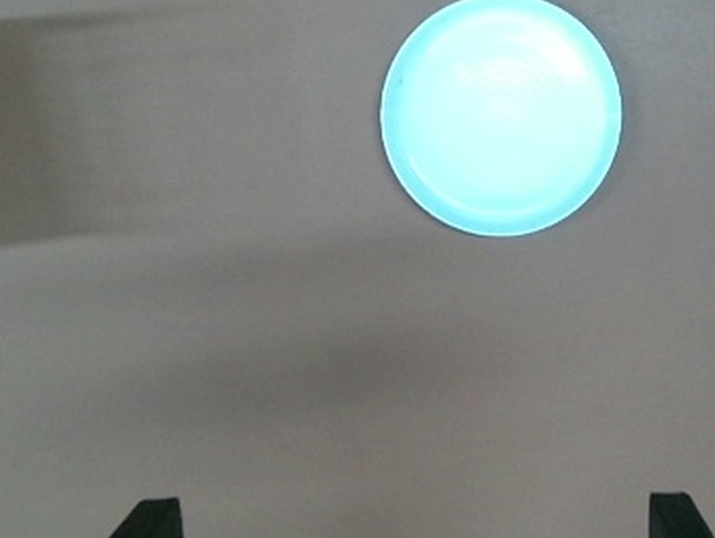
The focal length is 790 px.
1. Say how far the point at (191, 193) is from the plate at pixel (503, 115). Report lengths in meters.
0.257 m
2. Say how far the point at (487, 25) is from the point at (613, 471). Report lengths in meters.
0.381 m
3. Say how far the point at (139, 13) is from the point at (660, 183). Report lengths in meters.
0.430 m
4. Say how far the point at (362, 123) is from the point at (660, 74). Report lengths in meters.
0.237 m
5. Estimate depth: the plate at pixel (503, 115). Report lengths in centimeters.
60.5 cm
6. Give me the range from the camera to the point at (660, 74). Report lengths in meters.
0.583 m
